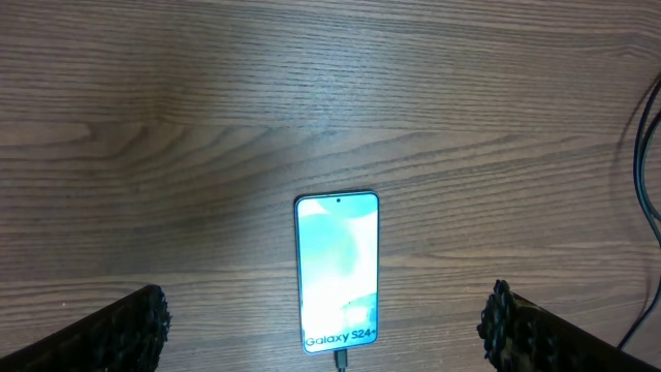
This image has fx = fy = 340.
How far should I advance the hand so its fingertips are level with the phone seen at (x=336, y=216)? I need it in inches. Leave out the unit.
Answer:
7.1
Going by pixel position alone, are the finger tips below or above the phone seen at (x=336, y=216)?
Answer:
below
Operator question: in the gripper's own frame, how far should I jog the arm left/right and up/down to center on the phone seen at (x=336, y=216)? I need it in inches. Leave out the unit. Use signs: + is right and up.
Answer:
0.2, -3.2
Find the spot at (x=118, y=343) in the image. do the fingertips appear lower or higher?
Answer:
higher
